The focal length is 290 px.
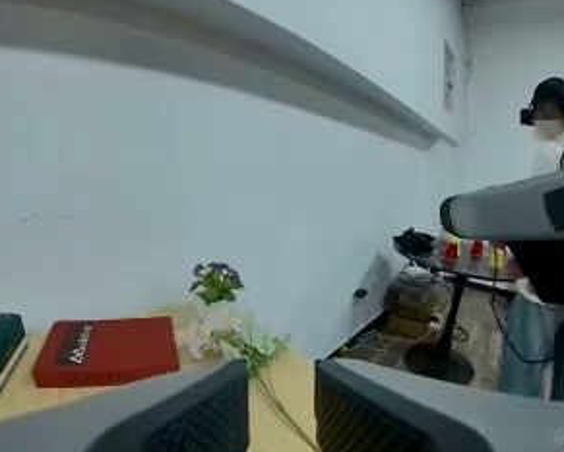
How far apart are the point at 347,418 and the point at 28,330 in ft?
2.317

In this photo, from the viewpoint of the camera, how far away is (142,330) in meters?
0.532

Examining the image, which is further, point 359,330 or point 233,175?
point 359,330

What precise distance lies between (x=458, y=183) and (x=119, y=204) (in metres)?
3.099

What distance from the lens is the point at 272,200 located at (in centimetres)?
98.6

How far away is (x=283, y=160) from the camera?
0.997 m

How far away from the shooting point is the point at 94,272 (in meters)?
0.590

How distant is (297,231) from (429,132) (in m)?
1.699

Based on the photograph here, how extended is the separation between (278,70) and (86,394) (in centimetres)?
98.8

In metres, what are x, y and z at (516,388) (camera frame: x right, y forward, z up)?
(0.957, 0.921, -0.670)

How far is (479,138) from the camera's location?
8.412 ft

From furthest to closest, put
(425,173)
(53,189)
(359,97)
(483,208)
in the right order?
(425,173)
(359,97)
(53,189)
(483,208)

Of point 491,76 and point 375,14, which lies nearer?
point 375,14

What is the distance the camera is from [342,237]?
4.569ft

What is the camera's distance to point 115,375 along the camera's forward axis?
0.412 meters

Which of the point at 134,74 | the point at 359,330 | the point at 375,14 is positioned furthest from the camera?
the point at 359,330

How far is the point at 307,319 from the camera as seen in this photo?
129.1 cm

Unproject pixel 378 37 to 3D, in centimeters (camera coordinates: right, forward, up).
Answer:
(40.9, 107.0, 79.0)

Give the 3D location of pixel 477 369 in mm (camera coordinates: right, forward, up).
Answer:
(1211, 1519, -894)

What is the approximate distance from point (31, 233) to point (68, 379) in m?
0.298

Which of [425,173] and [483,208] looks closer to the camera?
[483,208]

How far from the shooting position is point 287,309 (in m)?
1.165

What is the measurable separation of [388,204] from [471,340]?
1.192 m
